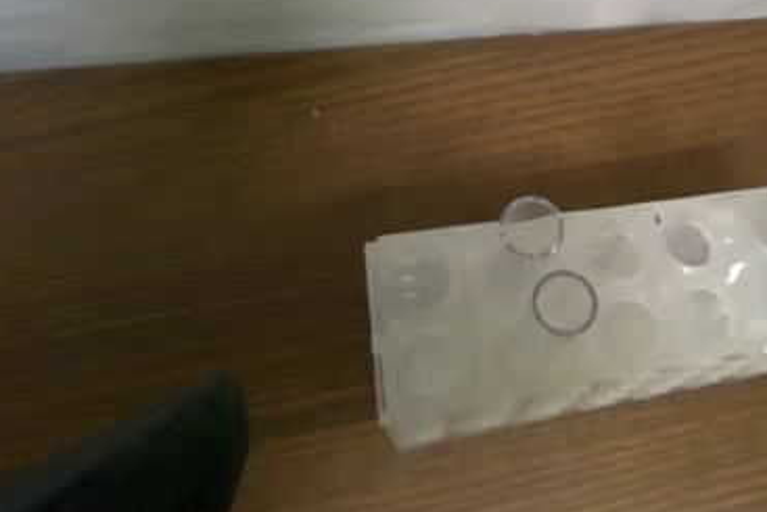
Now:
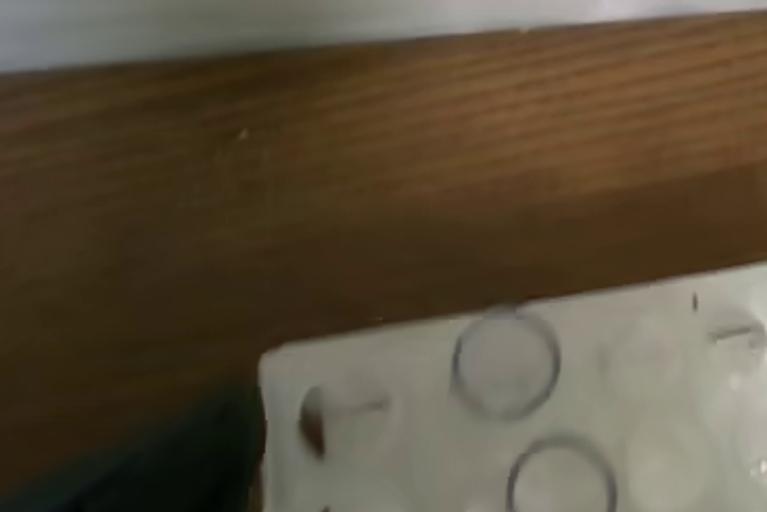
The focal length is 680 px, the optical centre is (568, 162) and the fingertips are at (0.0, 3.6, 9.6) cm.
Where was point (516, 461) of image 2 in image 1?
[538, 282]
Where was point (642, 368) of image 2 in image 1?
[619, 258]
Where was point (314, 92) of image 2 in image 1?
[372, 81]
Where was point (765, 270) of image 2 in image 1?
[707, 200]
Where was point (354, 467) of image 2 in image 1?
[428, 311]
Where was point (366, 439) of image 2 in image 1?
[436, 294]
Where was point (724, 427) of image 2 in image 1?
[676, 300]
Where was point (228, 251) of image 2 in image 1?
[310, 200]
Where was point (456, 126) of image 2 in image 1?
[482, 109]
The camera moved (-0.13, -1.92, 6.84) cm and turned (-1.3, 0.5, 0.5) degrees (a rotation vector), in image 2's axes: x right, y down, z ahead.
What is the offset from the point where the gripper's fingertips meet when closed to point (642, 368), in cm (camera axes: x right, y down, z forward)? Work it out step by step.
Same point in image 1: (619, 258)
Lens distortion: small
Without the rotation = (619, 258) rotated by (1.3, -0.5, -0.5) degrees = (614, 242)
Disparity in y = 242 - 368 = -126 px
Pixels from centre = 242 - 162 = 80 px
Depth = (focal length × move down - pixels from centre × move ahead) / disparity = (680 × (-1.92) - 80 × 6.84) / (-126) = (-1305.6 - 547.2) / (-126) = -1852.8 / (-126) = 14.7 cm
Right of the camera = (x - centre x) × depth / focal length = (642 - 568) × 14.7 / 680 = 1.6 cm
Down from the camera = (y - centre y) × depth / focal length = (368 - 162) × 14.7 / 680 = 4.5 cm
Offset = (right, down, depth) - fingertips = (1.6, 4.5, 14.7) - (0.0, 3.6, 9.6) = (1.6, 0.9, 5.1) cm
Is that point where the fingertips would close? no
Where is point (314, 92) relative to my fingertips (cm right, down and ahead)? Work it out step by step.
Same point in image 1: (372, 81)
Lens distortion: small
Without the rotation = (372, 81) rotated by (1.3, -0.5, -0.5) degrees = (364, 67)
Disparity in x = 364 - 314 = 50 px
Pixels from centre = 364 - 568 = -204 px
Depth = (focal length × move right - pixels from centre × move ahead) / disparity = (680 × (-0.13) - (-204) × 6.84) / 50 = (-88.4 - (-1395.36)) / 50 = 1306.96 / 50 = 26.1 cm
Right of the camera = (x - centre x) × depth / focal length = (314 - 568) × 26.1 / 680 = -9.7 cm
Down from the camera = (y - centre y) × depth / focal length = (92 - 162) × 26.1 / 680 = -2.7 cm
Offset = (right, down, depth) - fingertips = (-9.7, -2.7, 26.1) - (0.0, 3.6, 9.6) = (-9.7, -6.3, 16.5) cm
Is that point where the fingertips would close? no
